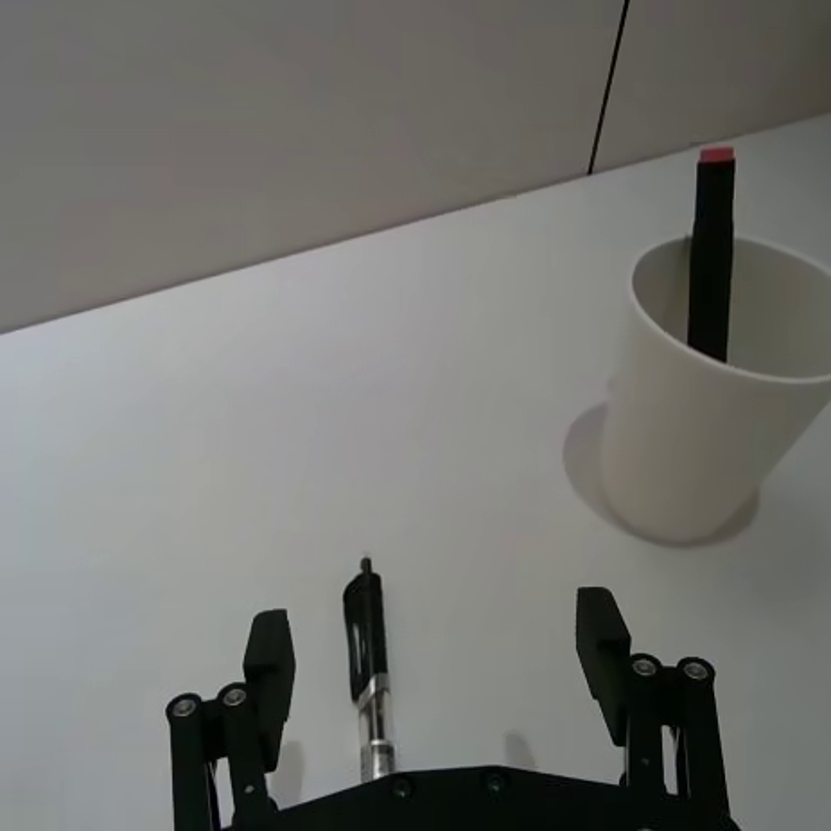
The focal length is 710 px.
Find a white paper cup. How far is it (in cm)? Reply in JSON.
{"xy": [699, 428], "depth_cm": 25.2}
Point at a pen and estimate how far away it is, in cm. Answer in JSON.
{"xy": [363, 589], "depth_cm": 28.2}
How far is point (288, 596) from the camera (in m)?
0.293
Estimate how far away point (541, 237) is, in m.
0.480
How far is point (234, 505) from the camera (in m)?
0.322
